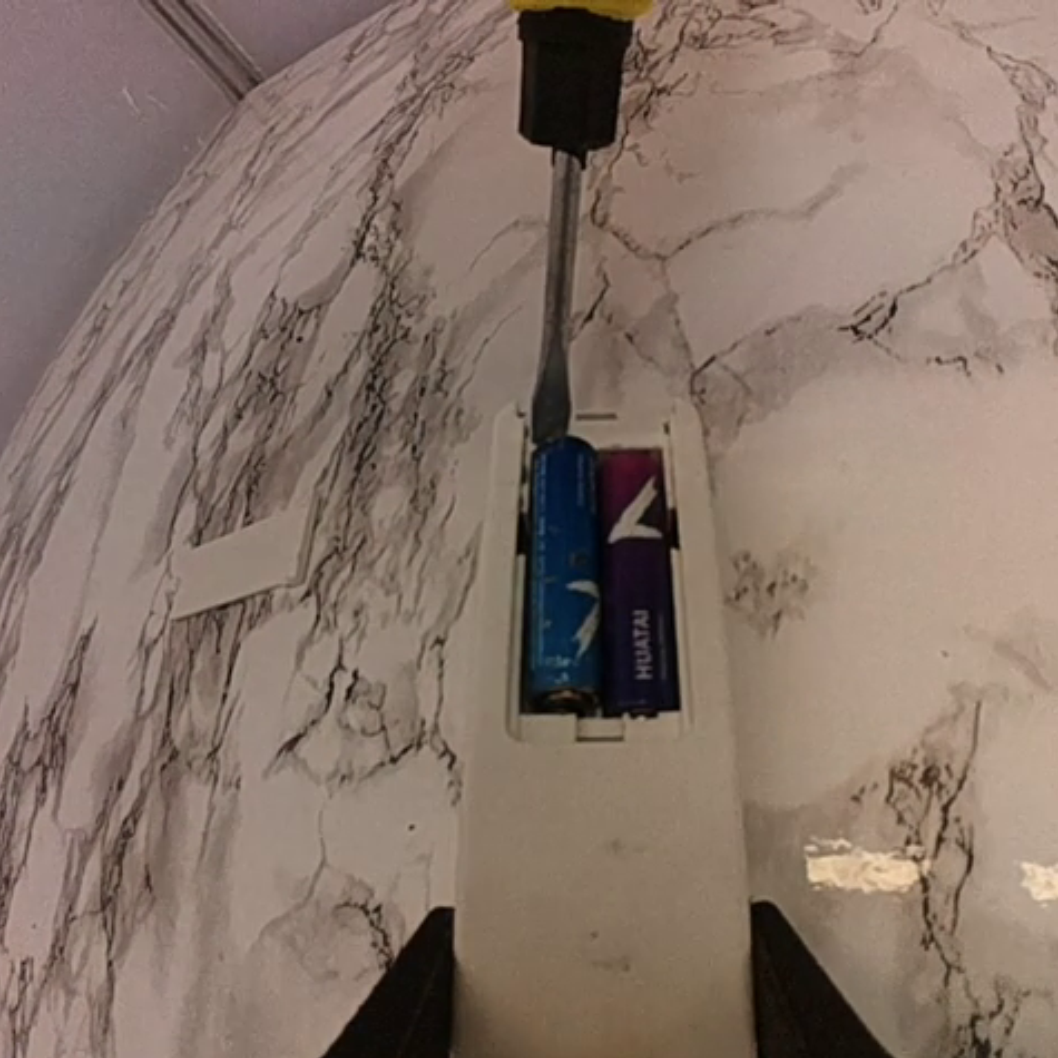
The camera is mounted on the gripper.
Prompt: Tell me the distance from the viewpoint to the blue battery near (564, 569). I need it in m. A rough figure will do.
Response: 0.11 meters

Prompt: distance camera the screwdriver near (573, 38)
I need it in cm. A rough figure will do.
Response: 8 centimeters

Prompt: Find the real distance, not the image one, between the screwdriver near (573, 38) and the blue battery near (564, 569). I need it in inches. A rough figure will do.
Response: 3 inches

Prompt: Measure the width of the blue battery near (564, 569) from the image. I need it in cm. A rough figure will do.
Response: 1 centimeter

